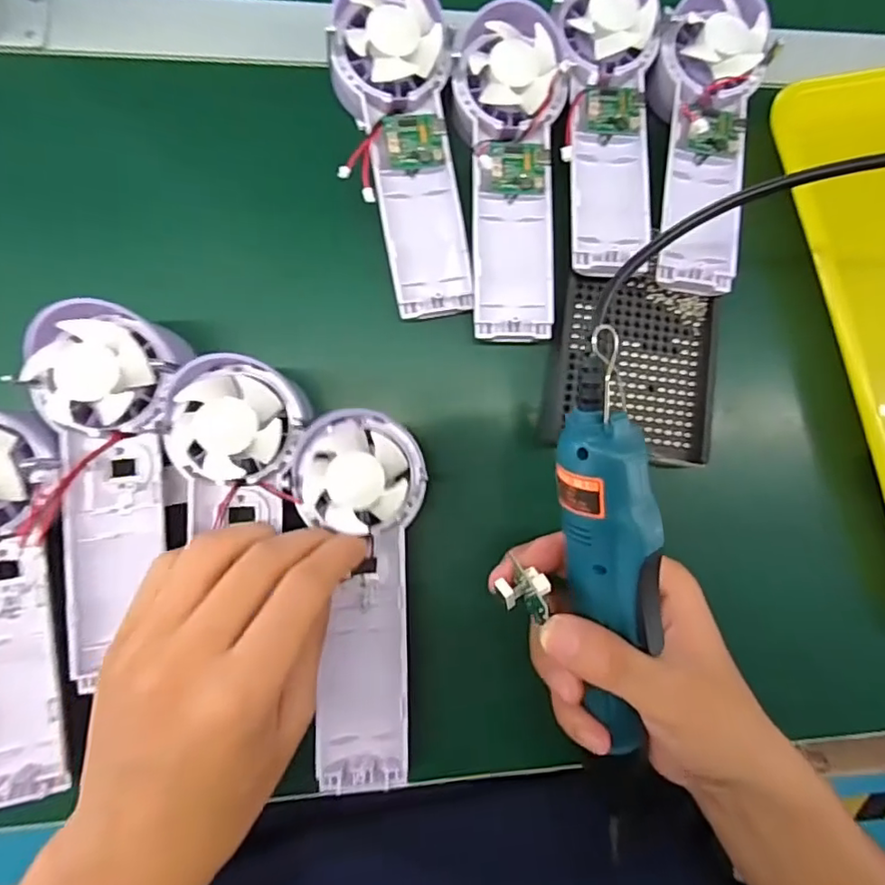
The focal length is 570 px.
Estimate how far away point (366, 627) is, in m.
0.265
